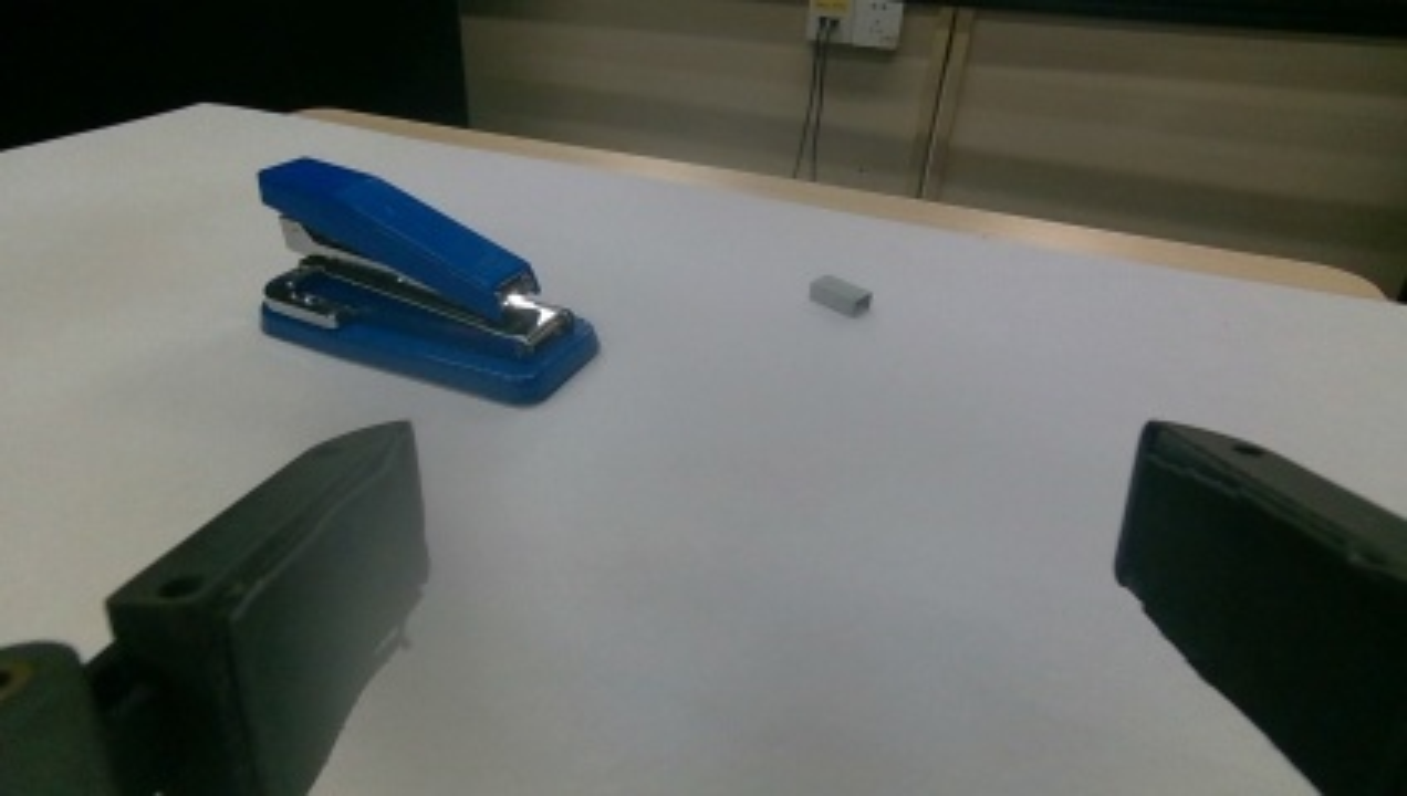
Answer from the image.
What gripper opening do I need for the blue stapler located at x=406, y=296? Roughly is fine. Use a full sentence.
Width-wise, the blue stapler located at x=406, y=296 comes in at 0.06 m.
